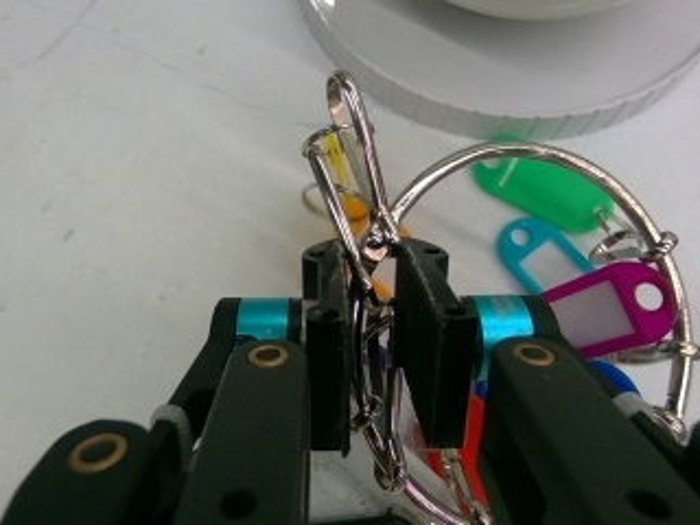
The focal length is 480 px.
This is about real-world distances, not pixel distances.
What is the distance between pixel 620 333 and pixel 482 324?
3.2cm

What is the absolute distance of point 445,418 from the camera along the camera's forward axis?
8.2 cm

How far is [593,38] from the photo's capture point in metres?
0.17

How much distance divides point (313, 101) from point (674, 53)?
128mm

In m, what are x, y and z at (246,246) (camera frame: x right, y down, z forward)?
(-0.036, -0.006, 0.163)

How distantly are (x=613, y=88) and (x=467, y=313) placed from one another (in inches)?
5.15

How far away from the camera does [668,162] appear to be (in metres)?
0.17

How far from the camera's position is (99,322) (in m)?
0.15

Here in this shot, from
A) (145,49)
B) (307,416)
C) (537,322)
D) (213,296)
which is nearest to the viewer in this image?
(307,416)

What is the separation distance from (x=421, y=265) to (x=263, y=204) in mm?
87

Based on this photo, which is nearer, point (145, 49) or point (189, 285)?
point (189, 285)

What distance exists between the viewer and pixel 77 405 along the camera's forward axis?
0.15 meters

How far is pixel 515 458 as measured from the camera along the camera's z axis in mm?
68

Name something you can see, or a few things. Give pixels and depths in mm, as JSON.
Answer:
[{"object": "blue tag", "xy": [537, 248], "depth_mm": 162}, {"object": "green tag", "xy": [543, 191], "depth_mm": 166}, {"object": "magenta tag", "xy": [613, 305], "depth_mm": 95}]

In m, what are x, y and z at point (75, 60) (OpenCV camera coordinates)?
(-0.110, -0.081, 0.183)

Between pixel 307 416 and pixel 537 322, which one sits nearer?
pixel 307 416

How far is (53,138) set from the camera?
0.17 meters

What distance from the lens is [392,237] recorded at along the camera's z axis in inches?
4.65
